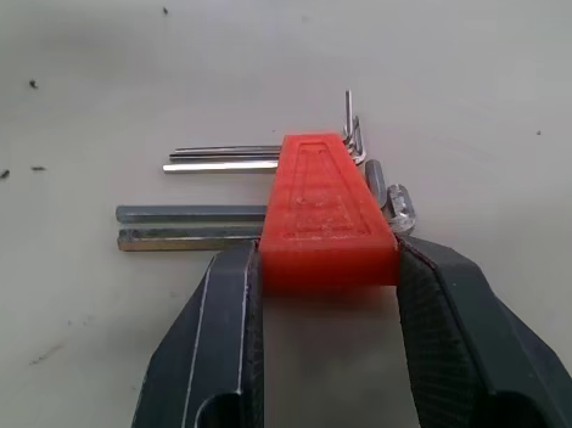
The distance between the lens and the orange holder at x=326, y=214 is 0.100 meters.
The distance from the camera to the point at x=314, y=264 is 0.092 meters.
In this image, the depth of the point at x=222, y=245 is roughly 0.119 meters.
